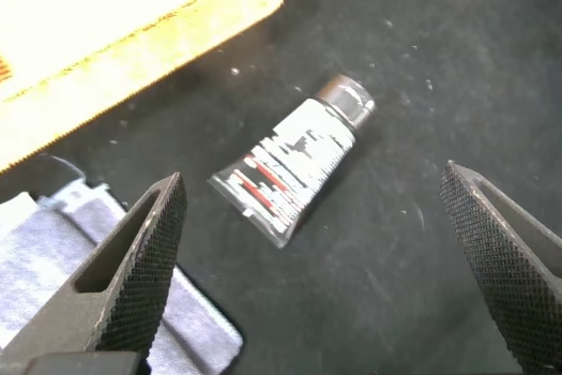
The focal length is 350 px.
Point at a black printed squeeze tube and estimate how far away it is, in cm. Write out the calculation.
Pixel: (269, 183)
Edge pixels: (244, 215), (364, 90)
Span in pixels = sqrt((364 - 244)^2 + (215 - 90)^2) = 173 px
Actual span ≈ 13.1 cm
Distance from the camera = focal length * actual span / span in pixels = 350 * 13.1 / 173 = 26.5 cm
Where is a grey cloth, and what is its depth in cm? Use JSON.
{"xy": [12, 268], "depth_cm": 21.9}
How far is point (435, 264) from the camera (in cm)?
27.1
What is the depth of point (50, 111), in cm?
24.3
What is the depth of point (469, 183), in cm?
10.4
